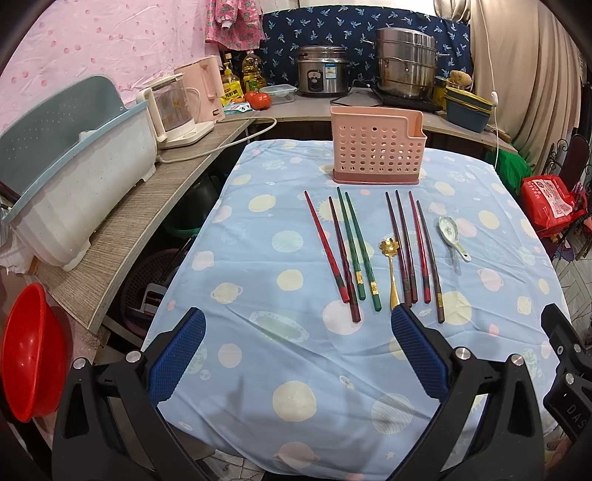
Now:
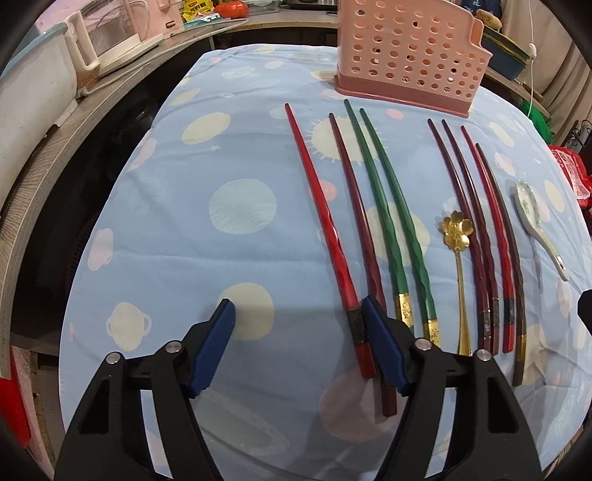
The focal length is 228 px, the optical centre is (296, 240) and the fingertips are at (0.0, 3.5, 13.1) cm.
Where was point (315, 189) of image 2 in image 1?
[321, 234]
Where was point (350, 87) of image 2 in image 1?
[340, 178]
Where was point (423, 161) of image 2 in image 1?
[376, 217]
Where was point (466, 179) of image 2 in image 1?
[402, 222]
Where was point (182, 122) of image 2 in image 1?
[246, 198]
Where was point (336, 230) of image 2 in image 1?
[330, 249]
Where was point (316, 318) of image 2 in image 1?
[322, 281]
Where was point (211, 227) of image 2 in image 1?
[273, 250]
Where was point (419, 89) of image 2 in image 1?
[380, 174]
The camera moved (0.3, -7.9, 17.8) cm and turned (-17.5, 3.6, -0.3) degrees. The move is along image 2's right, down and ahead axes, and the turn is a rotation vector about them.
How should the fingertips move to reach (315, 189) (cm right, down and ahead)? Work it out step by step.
Match in image 1: (321, 234)
Lens distortion: small
Corrected for the turn = (321, 234) rotated by (17.5, -3.6, 0.3) degrees = (308, 162)
Disparity in y = 162 − 189 = -27 px
Pixels from centre = 162 − 240 = -78 px
Depth = (focal length × move down − pixels from centre × move ahead) ÷ disparity = (228 × (-7.9) − (-78) × 17.8) ÷ (-27) = (-1801.2 − (-1388.4)) ÷ (-27) = -412.8 ÷ (-27) = 15.3 cm
Right of the camera = (x − centre x) × depth ÷ focal length = (315 − 296) × 15.3 ÷ 228 = 1.3 cm
Down from the camera = (y − centre y) × depth ÷ focal length = (189 − 240) × 15.3 ÷ 228 = -3.4 cm
Offset = (right, down, depth) − fingertips = (1.3, -3.4, 15.3) − (0.0, 3.5, 13.1) = (1.3, -6.9, 2.2) cm
Between the fingers? no
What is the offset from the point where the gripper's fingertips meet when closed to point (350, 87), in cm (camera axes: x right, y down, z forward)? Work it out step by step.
Match in image 1: (340, 178)
Lens distortion: too large to triangulate
Depth ≈ 21.1 cm
Right of the camera ≈ 6.1 cm
Down from the camera ≈ -17.3 cm
Offset = (right, down, depth) − fingertips = (6.1, -17.3, 21.1) − (0.0, 3.5, 13.1) = (6.1, -20.8, 8.0) cm
Between the fingers? no
